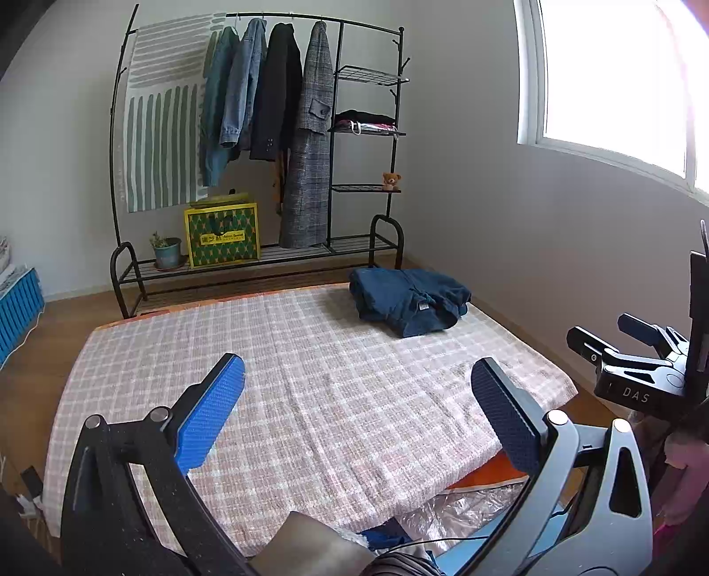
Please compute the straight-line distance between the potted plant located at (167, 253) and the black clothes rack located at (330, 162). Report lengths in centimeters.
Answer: It's about 83.2 centimeters.
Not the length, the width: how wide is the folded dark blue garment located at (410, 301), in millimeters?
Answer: Probably around 315 millimeters.
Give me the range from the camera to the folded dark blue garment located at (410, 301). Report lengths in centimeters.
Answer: Around 66.2 centimeters.
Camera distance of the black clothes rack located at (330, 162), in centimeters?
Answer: It's about 113.3 centimeters away.
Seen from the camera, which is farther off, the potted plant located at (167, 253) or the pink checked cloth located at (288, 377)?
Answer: Farther: the potted plant
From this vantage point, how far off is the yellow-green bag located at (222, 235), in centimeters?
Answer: 106.5 centimeters or so.
